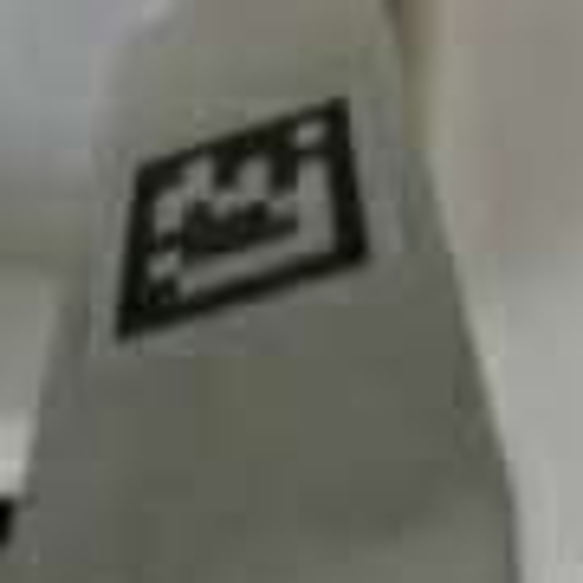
<question>what is distance of the surface at <450, 340> to the camera</question>
<answer>Roughly 0.069 m from the viewpoint.</answer>
<question>The surface at <229, 249>: less than 0.05 m from camera? Yes or no?</question>
<answer>no</answer>
<question>Give the depth of the surface at <132, 301> relative to the camera.</question>
<answer>Its depth is about 0.080 m.</answer>
<question>Camera-to-surface at <87, 514> range?</question>
<answer>I'd say 0.065 m.</answer>
